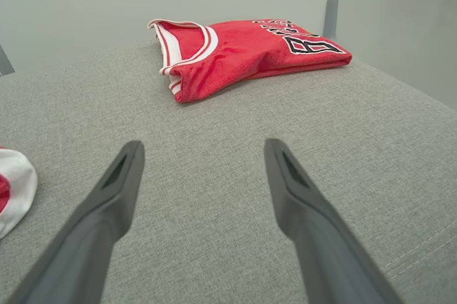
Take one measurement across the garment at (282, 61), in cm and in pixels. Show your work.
Actual size ≈ 21.8 cm
Endpoints: (163, 61), (350, 61)
Size in the image = 350 - 163 = 187 px
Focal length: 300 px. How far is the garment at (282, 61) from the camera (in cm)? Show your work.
Distance = focal length * actual size / size in the image = 300 * 21.8 / 187 = 35.0 cm
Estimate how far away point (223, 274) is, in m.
0.190
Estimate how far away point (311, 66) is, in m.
0.344
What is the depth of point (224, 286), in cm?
18.6
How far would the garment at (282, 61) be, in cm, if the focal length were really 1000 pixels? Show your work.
Distance = focal length * actual size / size in the image = 1000 * 21.8 / 187 = 116.6 cm
